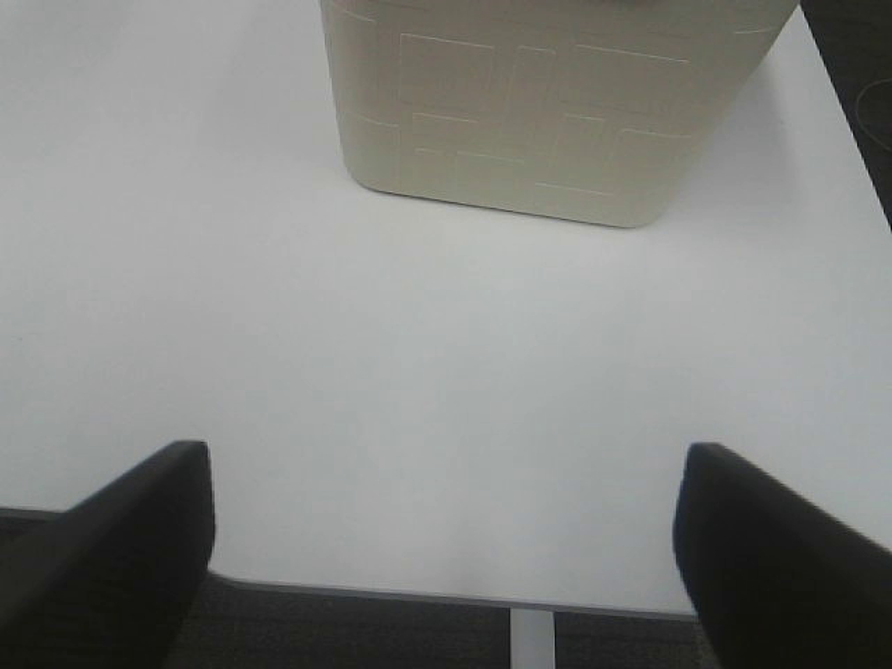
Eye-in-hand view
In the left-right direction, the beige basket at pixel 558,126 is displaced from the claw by 6.8 centimetres right.
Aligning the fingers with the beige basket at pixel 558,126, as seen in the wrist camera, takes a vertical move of 3.0 centimetres up.
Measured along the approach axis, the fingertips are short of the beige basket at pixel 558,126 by 29.3 centimetres.
